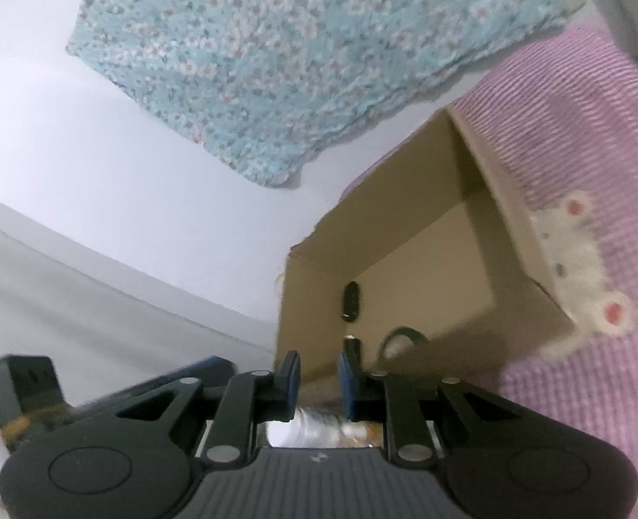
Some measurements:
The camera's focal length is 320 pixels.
(1) Of the two, the spot at x=575, y=379 and the spot at x=149, y=337, which one is farther back?
Solution: The spot at x=149, y=337
(2) Of the two, the spot at x=415, y=253 and the spot at x=567, y=348, which one is farther back?
Solution: The spot at x=415, y=253
(3) Of the two, the spot at x=119, y=107 and the spot at x=107, y=60, which one is farther back?
Solution: The spot at x=119, y=107
(4) the depth at the spot at x=102, y=317? Roughly is fine. Write numbers in words.
Solution: Ninety-eight centimetres
